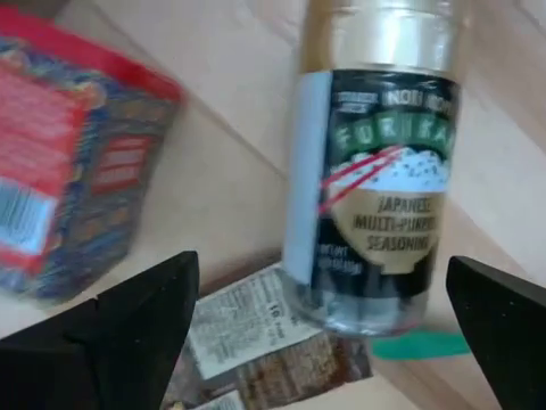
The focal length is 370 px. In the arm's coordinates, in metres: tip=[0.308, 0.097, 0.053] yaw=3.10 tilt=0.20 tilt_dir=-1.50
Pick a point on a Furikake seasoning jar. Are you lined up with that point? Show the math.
Furikake seasoning jar: at (375, 171)
Going straight down, the gripper lands at: (324, 258)
Gap right in the picture ~ 0.015 m
Gap up in the picture ~ 0.028 m
Picture right, in the arm's axes = (cos(yaw), sin(yaw)) = (cos(3.10), sin(3.10)) = (-0.999, 0.042)
Picture up, in the arm's axes = (-sin(yaw), cos(yaw)) = (-0.042, -0.999)
Move = gap right * picture right + gap up * picture up = 0.015 * (-0.999, 0.042) + 0.028 * (-0.042, -0.999) = (-0.016, -0.027) m
Goal = tip + move = (0.308, 0.097) + (-0.016, -0.027) = (0.292, 0.070) m
Distance to move = sqrt((-0.016)**2 + (-0.027)**2) = 0.031 m
Lined up (within 0.02 m)? 0.031 >= 0.02, so no
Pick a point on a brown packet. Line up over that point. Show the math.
Brown packet: at (269, 354)
Going straight down, the gripper lands at: (324, 258)
Gap right in the picture ~ -0.022 m
Gap up in the picture ~ -0.062 m
Picture right, in the arm's axes = (cos(yaw), sin(yaw)) = (cos(3.10), sin(3.10)) = (-0.999, 0.042)
Picture up, in the arm's axes = (-sin(yaw), cos(yaw)) = (-0.042, -0.999)
Move = gap right * picture right + gap up * picture up = -0.022 * (-0.999, 0.042) + (-0.062) * (-0.042, -0.999) = (0.025, 0.061) m
Goal = tip + move = (0.308, 0.097) + (0.025, 0.061) = (0.333, 0.158) m
Distance to move = sqrt(0.025**2 + 0.061**2) = 0.066 m
Already lined up (within 0.02 m)? 0.066 >= 0.02, so no
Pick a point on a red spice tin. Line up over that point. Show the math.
Red spice tin: at (35, 171)
Going straight down, the gripper lands at: (324, 258)
Gap right in the picture ~ -0.085 m
Gap up in the picture ~ 0.028 m
Picture right, in the arm's axes = (cos(yaw), sin(yaw)) = (cos(3.10), sin(3.10)) = (-0.999, 0.042)
Picture up, in the arm's axes = (-sin(yaw), cos(yaw)) = (-0.042, -0.999)
Move = gap right * picture right + gap up * picture up = -0.085 * (-0.999, 0.042) + 0.028 * (-0.042, -0.999) = (0.084, -0.032) m
Goal = tip + move = (0.308, 0.097) + (0.084, -0.032) = (0.392, 0.065) m
Distance to move = sqrt(0.084**2 + (-0.032)**2) = 0.090 m
Already lined up (within 0.02 m)? 0.090 >= 0.02, so no
